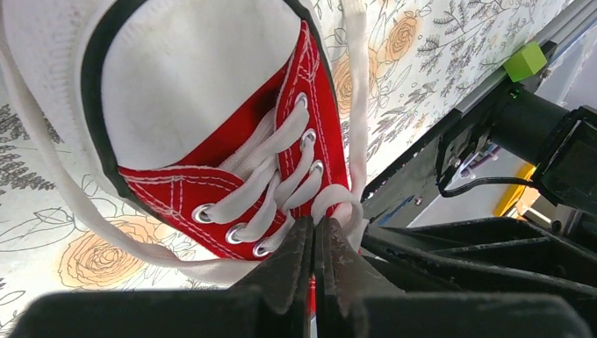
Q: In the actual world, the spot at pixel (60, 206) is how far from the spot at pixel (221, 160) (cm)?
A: Just about 6.7 centimeters.
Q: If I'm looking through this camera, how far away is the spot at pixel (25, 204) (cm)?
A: I'd estimate 13.0 centimeters.
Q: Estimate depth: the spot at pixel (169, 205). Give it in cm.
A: Roughly 11.2 centimeters.
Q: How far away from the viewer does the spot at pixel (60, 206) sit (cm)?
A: Roughly 13.8 centimeters from the viewpoint.
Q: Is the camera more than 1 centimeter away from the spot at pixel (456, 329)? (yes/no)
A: Yes
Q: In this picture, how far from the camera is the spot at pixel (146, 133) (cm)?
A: Close to 9.3 centimeters.
